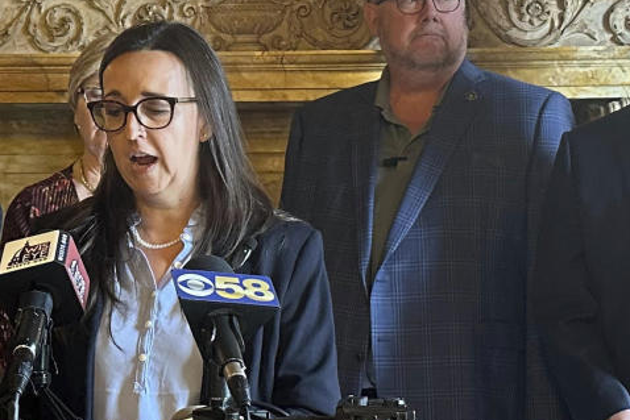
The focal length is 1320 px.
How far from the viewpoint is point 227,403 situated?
4.62ft

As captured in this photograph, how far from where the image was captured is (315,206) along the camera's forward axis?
3047 millimetres

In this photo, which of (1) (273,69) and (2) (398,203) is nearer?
(2) (398,203)

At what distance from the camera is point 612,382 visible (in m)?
2.71

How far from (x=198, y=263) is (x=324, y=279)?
21.5 inches

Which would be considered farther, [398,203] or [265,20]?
[265,20]

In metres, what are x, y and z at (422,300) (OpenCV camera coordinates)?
(0.23, 0.20, 2.92)

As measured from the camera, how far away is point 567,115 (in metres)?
3.16

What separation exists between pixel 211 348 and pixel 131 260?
2.22ft

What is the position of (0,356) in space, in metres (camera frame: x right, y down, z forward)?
(-0.76, 0.35, 3.14)

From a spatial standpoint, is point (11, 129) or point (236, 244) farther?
point (11, 129)

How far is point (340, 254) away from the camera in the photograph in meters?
2.97

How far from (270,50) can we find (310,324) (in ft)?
5.89

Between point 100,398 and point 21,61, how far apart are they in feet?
6.40

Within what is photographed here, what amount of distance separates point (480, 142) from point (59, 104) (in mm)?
1412

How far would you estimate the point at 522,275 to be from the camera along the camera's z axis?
9.83 feet

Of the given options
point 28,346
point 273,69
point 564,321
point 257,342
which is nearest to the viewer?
point 28,346

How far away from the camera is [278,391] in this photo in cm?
193

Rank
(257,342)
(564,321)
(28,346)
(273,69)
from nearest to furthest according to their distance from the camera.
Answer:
(28,346) < (257,342) < (564,321) < (273,69)

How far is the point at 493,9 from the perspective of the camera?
360cm

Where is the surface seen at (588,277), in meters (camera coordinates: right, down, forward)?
(0.58, 0.14, 2.88)

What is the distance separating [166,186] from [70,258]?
672 millimetres

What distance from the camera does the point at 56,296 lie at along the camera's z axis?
1.36m
